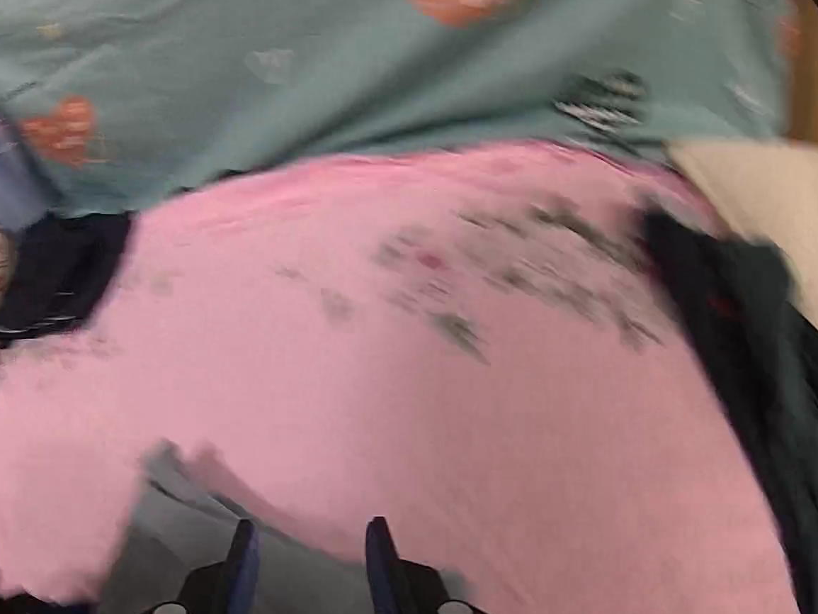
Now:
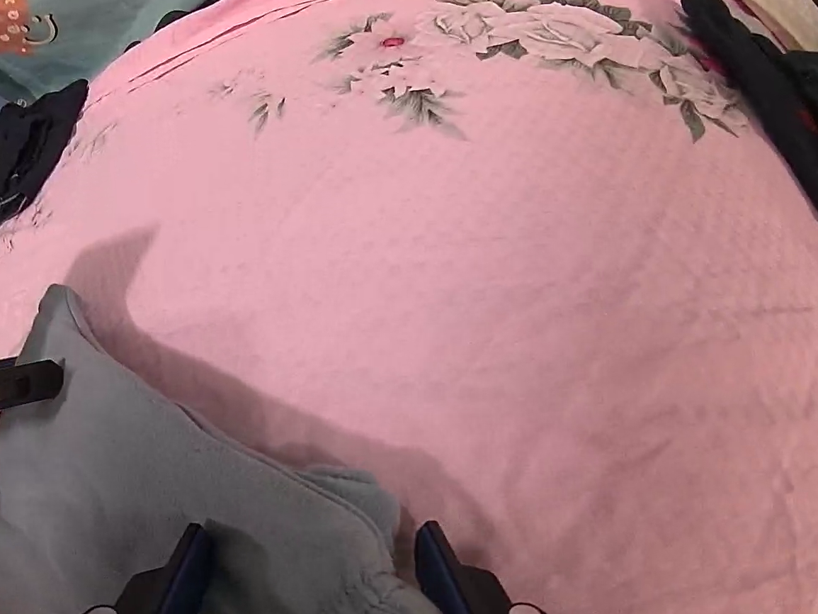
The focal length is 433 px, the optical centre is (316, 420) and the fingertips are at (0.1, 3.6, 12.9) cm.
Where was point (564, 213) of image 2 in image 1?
[546, 414]
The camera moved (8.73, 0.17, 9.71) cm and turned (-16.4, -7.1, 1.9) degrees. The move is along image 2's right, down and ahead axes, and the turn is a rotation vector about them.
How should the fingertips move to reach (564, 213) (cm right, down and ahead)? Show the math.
Same point in image 1: (546, 414)
Lens distortion: too large to triangulate
Depth by eye ≈ 13.5 cm
Right of the camera ≈ 9.7 cm
Down from the camera ≈ -8.1 cm
Offset = (right, down, depth) - fingertips = (9.7, -8.1, 13.5) - (0.1, 3.6, 12.9) = (9.6, -11.7, 0.6) cm
Would the fingertips close on that exact spot? no
